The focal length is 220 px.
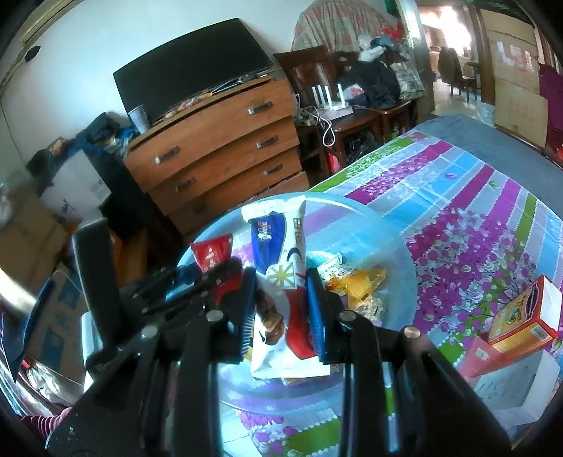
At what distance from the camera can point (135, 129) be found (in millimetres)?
902

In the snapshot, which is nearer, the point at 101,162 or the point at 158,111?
the point at 101,162

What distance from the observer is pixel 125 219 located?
0.87 meters

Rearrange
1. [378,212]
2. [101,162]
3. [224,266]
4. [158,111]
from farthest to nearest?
1. [158,111]
2. [101,162]
3. [378,212]
4. [224,266]

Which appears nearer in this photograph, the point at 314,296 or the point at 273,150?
the point at 314,296

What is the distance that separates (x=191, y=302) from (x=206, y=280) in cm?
2.9

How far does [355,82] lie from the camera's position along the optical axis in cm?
122.2

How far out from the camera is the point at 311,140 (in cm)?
131.3

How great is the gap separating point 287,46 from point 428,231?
1.49 m

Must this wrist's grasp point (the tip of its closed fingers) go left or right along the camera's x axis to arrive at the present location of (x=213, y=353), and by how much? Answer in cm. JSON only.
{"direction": "left", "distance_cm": 2.4}

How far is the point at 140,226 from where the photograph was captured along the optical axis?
92.5 centimetres

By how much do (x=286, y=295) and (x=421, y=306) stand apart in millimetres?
305

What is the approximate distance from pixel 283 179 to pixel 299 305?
1.15m

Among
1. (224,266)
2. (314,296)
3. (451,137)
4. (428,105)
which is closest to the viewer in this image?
(314,296)

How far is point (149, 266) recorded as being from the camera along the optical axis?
89.4cm

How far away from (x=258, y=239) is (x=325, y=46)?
177.3 cm

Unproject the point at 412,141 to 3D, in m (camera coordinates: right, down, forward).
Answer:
(0.488, -0.298, 0.628)

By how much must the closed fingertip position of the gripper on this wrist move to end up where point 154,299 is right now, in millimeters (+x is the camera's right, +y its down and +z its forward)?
(-121, 37, 47)

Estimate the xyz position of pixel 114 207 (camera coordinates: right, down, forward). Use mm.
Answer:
(-780, -75, 817)

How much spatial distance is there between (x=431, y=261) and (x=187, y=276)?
15.90 inches

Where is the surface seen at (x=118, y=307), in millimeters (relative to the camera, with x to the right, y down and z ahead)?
(-102, 54, 102)

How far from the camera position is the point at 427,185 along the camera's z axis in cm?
46.3

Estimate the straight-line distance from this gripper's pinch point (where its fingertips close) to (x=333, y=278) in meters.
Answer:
0.22

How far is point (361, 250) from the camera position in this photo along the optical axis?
38.8 cm

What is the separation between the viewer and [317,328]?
8.1 centimetres

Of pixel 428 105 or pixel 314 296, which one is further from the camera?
pixel 428 105

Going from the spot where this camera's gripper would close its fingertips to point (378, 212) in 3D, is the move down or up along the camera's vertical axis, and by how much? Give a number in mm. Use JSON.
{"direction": "up", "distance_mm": 63}
